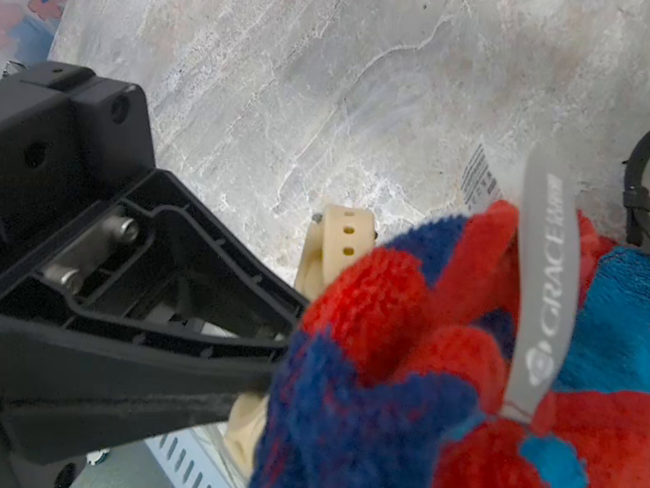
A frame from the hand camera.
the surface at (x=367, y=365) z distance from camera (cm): 8.2
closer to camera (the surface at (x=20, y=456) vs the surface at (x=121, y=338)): surface at (x=121, y=338)
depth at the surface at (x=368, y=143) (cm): 33.9
